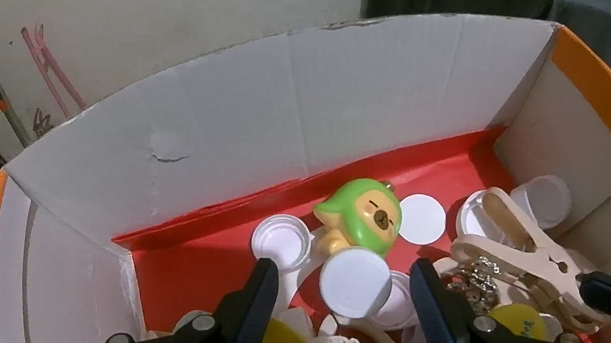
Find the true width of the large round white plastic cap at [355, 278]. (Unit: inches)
1.2 inches
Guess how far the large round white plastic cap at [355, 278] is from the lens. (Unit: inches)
4.9 inches
